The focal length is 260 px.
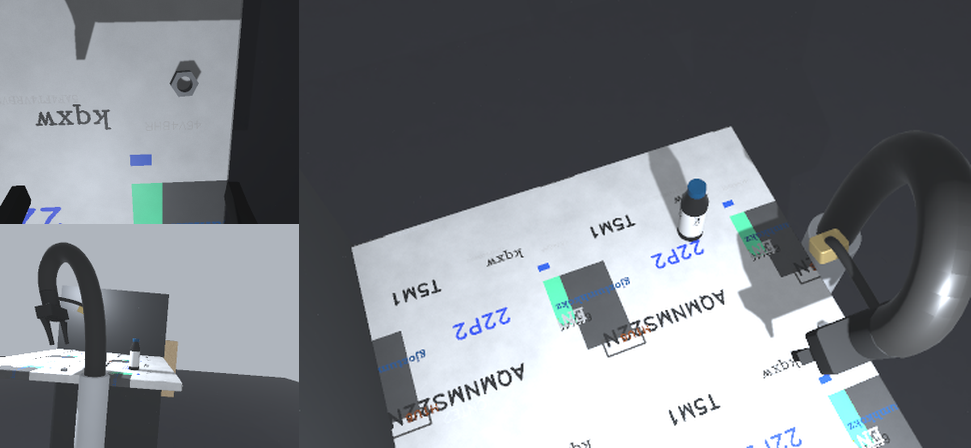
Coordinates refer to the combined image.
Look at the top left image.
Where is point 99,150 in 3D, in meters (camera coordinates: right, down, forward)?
(-0.044, 0.034, 0.232)

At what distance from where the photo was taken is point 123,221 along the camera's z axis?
0.255 meters

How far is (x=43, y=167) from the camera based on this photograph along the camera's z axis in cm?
23.6

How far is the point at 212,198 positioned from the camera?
0.249m

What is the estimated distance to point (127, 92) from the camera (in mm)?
218

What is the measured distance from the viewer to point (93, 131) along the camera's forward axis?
227 mm

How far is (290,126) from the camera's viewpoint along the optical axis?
1103 mm

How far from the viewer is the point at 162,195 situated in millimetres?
247

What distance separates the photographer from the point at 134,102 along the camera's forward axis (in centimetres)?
22.0

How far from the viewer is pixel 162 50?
0.209m

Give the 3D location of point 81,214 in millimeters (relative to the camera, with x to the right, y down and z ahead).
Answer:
(-65, 99, 251)
